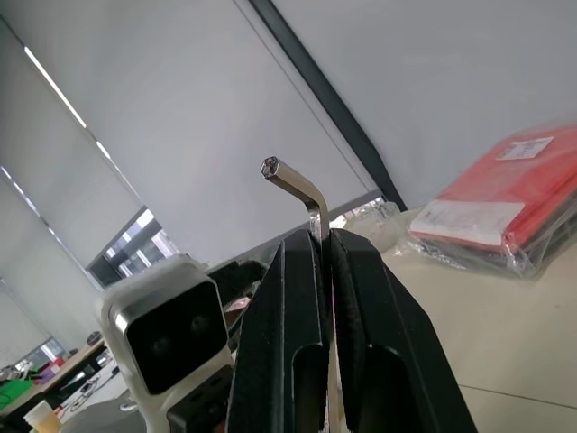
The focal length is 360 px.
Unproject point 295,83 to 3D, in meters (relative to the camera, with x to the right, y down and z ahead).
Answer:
(0.031, -0.390, 1.047)

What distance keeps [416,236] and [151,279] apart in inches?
16.47

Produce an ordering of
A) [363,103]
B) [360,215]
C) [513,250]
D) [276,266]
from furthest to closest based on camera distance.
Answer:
[363,103] → [360,215] → [513,250] → [276,266]

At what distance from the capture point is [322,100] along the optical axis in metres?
1.026

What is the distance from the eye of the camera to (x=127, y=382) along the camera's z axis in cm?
14.7

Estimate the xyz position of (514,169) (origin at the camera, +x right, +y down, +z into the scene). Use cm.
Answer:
(28.2, -5.7, 43.4)

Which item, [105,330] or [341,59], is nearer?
[105,330]

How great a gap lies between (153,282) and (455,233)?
1.208 feet

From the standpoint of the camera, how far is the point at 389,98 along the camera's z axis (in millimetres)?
906

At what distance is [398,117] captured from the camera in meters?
0.921

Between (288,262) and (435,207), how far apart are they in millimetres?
465

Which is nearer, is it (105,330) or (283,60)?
(105,330)

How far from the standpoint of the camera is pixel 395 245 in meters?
0.615

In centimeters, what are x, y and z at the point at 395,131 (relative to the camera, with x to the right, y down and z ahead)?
(29.6, -22.7, 95.3)

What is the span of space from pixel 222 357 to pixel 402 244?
0.497m

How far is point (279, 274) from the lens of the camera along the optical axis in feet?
0.252

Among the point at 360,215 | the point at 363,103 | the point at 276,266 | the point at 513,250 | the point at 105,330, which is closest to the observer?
the point at 276,266

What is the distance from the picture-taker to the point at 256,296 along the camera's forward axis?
7.1 cm

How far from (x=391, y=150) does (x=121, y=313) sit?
96.2 cm

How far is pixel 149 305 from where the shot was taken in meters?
0.137

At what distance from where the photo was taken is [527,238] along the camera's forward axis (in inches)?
13.49

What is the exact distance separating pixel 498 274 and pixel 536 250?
0.049 m

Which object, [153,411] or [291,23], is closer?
[153,411]
